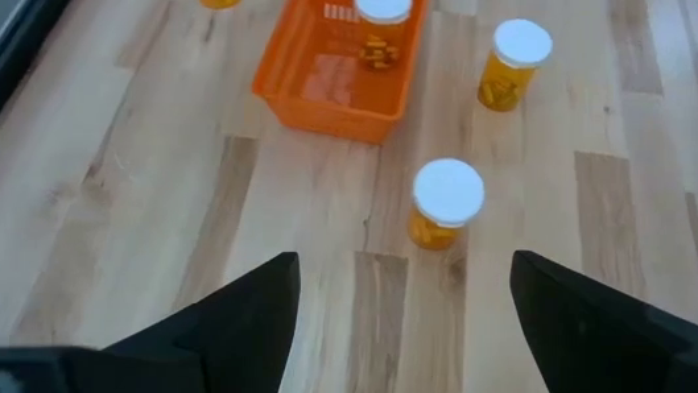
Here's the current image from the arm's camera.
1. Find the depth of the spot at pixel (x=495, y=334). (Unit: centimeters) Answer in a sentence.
The picture puts the spot at pixel (x=495, y=334) at a depth of 29.2 centimeters.
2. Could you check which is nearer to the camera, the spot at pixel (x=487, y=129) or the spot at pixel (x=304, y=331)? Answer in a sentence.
Checking the spot at pixel (x=487, y=129) against the spot at pixel (x=304, y=331), the one with less depth is the spot at pixel (x=304, y=331).
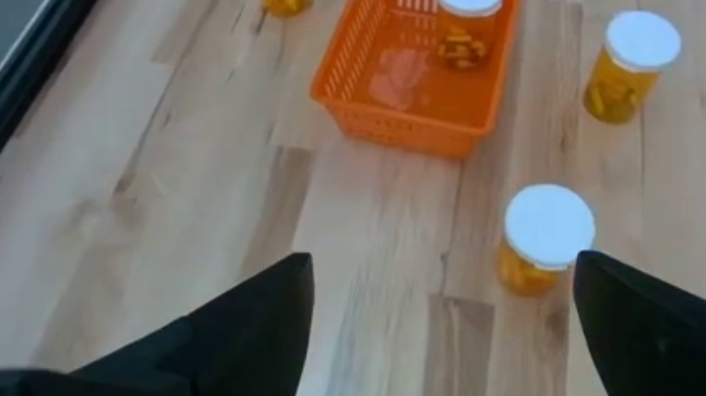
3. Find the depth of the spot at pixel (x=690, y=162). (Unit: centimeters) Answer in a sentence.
The picture puts the spot at pixel (x=690, y=162) at a depth of 33.9 centimeters.
